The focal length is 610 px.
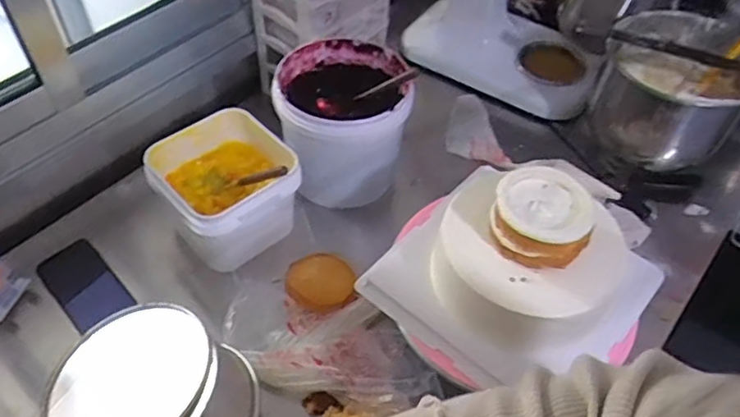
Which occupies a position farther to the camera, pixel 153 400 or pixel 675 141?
pixel 675 141

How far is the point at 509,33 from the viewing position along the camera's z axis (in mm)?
1209

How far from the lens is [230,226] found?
786 mm

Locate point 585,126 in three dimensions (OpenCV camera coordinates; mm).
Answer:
(379, -145, 1066)

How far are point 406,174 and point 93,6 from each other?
154.1 cm

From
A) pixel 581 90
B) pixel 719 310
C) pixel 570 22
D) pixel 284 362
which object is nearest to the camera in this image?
pixel 284 362

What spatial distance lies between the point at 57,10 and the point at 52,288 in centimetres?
155.6

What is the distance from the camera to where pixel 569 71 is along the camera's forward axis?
48.44 inches

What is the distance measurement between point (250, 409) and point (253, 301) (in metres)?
0.200

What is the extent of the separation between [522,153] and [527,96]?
0.147 metres

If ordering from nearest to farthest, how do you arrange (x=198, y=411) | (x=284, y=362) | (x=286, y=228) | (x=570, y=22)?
(x=198, y=411)
(x=284, y=362)
(x=286, y=228)
(x=570, y=22)

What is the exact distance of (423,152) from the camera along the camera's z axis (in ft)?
3.163

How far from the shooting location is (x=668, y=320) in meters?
0.868

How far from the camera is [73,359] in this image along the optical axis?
0.670 m

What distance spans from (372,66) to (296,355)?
0.459 metres

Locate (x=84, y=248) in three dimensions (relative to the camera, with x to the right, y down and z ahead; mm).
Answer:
(-396, 55, 839)

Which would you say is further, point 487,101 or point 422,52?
point 422,52

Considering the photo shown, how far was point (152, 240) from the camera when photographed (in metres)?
0.952

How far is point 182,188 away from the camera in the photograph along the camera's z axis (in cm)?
87.7

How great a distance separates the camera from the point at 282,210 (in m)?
0.835

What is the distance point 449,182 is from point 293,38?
13.62 inches

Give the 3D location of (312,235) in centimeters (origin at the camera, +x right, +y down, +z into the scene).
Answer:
(-9.6, 4.6, 101.8)

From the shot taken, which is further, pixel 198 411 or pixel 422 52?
pixel 422 52
